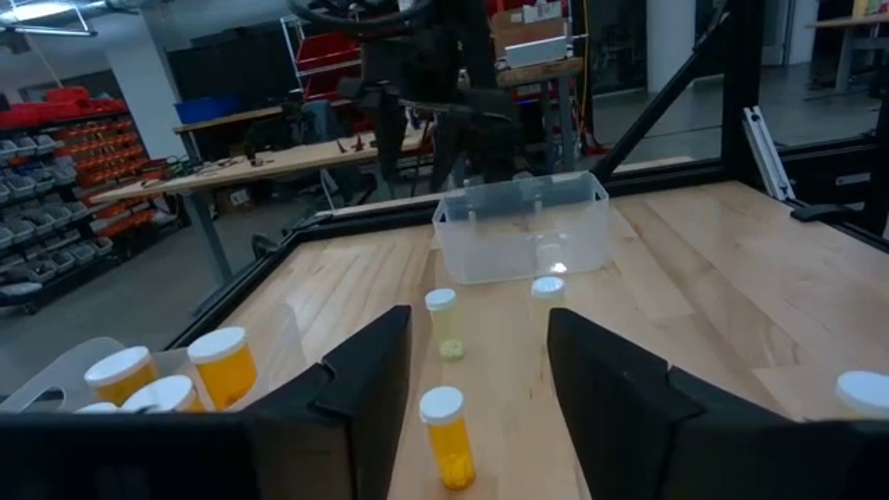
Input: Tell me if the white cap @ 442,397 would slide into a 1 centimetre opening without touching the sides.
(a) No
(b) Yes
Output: (a)
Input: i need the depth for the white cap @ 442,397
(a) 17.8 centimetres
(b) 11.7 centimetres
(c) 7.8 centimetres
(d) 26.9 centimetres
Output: (d)
